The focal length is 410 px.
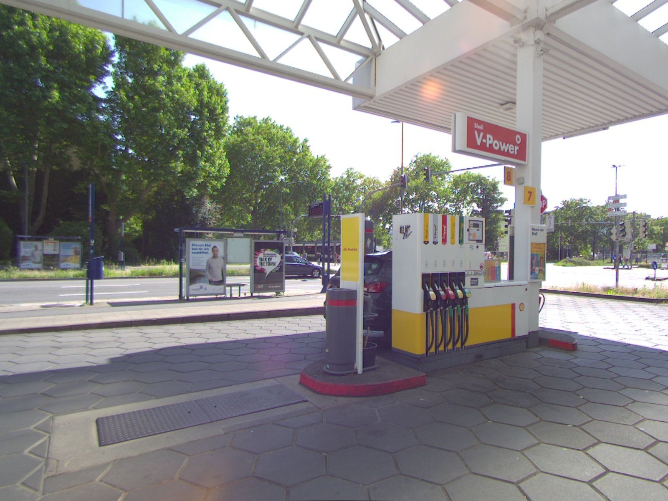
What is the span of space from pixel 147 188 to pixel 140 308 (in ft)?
112

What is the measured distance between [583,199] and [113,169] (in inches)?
3094

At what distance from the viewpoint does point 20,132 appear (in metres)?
33.0

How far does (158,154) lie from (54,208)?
1371 cm

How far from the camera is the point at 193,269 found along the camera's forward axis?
13.8 metres

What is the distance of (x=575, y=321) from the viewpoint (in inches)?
347

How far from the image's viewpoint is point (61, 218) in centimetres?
3921

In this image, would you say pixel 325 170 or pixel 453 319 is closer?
pixel 453 319

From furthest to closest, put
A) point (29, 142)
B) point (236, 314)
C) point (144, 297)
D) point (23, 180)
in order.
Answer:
point (23, 180), point (29, 142), point (144, 297), point (236, 314)

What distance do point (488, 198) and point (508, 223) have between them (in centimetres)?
6553

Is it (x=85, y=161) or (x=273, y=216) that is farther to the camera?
(x=273, y=216)

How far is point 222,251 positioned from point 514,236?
10260mm

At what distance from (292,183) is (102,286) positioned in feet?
127

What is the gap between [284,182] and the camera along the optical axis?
55.2 m

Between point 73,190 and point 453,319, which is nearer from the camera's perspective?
point 453,319

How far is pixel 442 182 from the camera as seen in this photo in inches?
2755

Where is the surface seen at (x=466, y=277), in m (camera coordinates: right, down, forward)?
(1.82, 0.35, 5.58)

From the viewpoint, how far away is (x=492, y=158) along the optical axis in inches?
250

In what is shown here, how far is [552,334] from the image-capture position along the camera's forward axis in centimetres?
667

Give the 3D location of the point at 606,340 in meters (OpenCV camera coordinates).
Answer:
(4.63, 1.47, 6.85)

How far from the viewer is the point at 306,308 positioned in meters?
10.5

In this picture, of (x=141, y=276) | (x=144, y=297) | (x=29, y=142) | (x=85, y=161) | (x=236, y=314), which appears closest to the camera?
(x=236, y=314)

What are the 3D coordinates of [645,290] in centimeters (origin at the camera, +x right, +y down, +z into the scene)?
(1036, 129, 1341)
